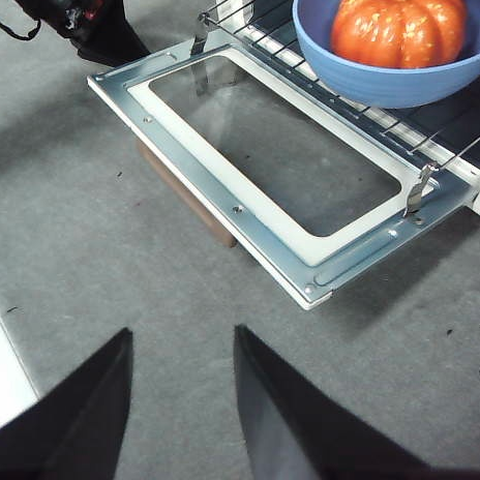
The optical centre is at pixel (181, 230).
xyz of the orange pumpkin relative to the camera, in centimeters, axes x right, y down, z forward.

(13.0, -12.7, 29.0)

